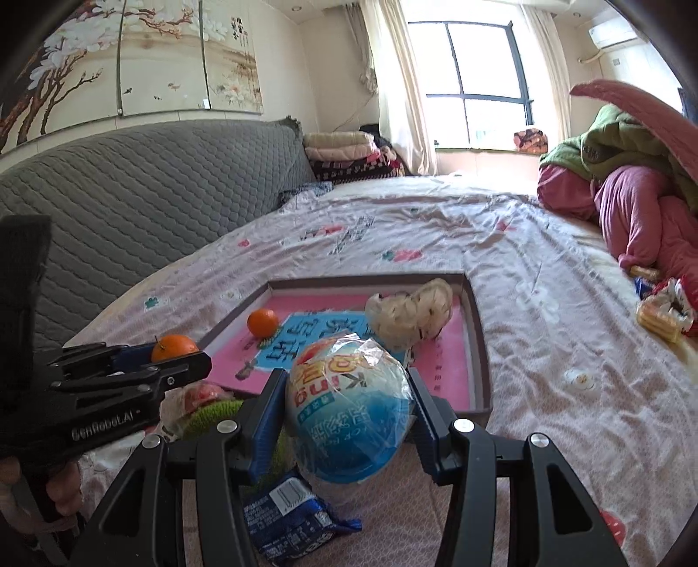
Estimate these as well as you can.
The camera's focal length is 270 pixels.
Checking the blue packet at pixel (295, 523) against the egg-shaped snack at pixel (350, 410), the farther from the camera turns out to be the blue packet.
A straight line from pixel (412, 305) to the egg-shaped snack at pixel (350, 410) would be 7 inches long.
Measured in 3D, the distance from pixel (431, 422) to the blue packet at pixel (295, 523) is 4 inches.
